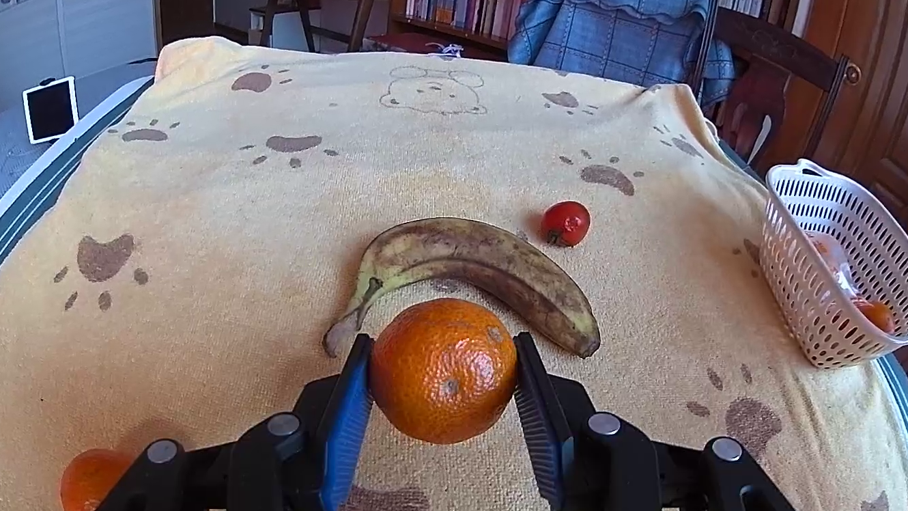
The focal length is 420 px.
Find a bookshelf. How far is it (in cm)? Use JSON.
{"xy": [411, 0], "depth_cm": 172.7}
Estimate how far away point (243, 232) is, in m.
0.215
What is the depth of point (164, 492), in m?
0.053
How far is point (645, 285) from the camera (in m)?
0.229
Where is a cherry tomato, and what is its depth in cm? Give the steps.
Pixel: (566, 222)
Opposite edges: (541, 223), (589, 223)
Size in pixels = 589 − 541 = 48 px
True size ≈ 2.9 cm
Distance = focal length × true size ÷ size in pixels = 420 × 2.9 ÷ 48 = 25.4 cm
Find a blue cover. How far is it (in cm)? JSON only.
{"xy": [604, 18], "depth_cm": 99.2}
